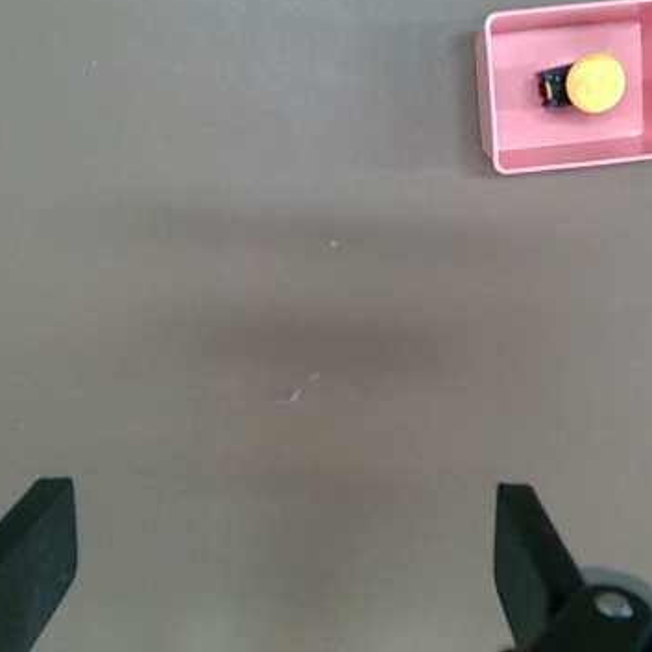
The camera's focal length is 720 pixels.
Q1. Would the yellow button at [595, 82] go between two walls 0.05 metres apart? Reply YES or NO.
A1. YES

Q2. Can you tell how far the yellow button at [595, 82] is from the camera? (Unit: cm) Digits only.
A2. 45.6

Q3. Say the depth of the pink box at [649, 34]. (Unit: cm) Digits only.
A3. 53.5

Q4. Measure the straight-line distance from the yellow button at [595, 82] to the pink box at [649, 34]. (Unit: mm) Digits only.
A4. 119

